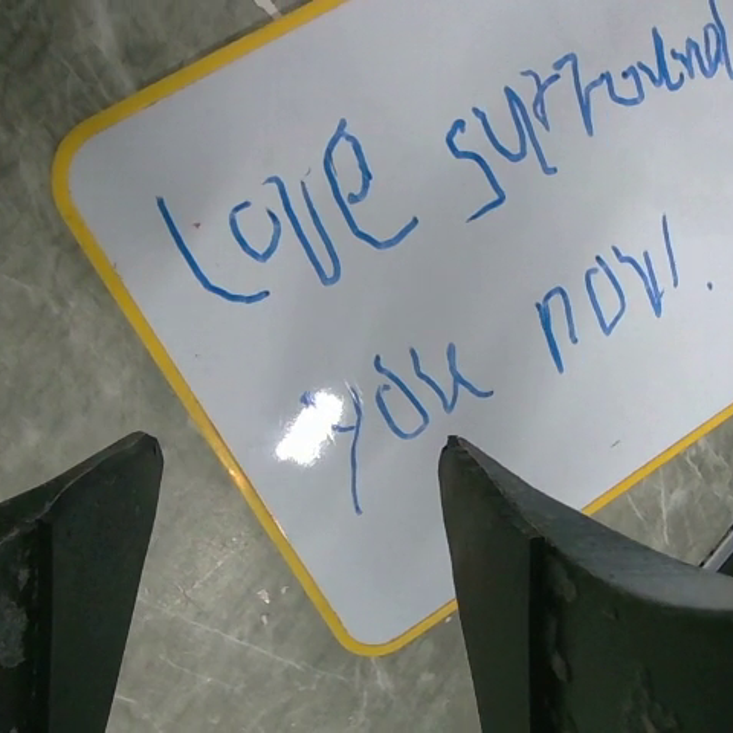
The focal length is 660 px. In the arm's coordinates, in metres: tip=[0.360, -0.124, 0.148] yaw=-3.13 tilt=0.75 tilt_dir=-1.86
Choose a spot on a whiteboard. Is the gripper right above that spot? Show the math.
Whiteboard: at (403, 278)
Where the gripper would land: (223, 355)
Error right in the image ≈ 0.079 m
Error up in the image ≈ 0.033 m
Image right, in the arm's axes = (cos(yaw), sin(yaw)) = (cos(-3.13), sin(-3.13)) = (-1.000, -0.012)
Image up, in the arm's axes = (-sin(yaw), cos(yaw)) = (0.012, -1.000)
Move = error right × image right + error up × image up = 0.079 × (-1.000, -0.012) + 0.033 × (0.012, -1.000) = (-0.079, -0.034) m
Target = tip + move = (0.360, -0.124) + (-0.079, -0.034) = (0.281, -0.158) m
Distance to move = √((-0.079)² + (-0.034)²) = 0.086 m
Lined up (within 0.02 m)? 0.086 ≥ 0.02, so no
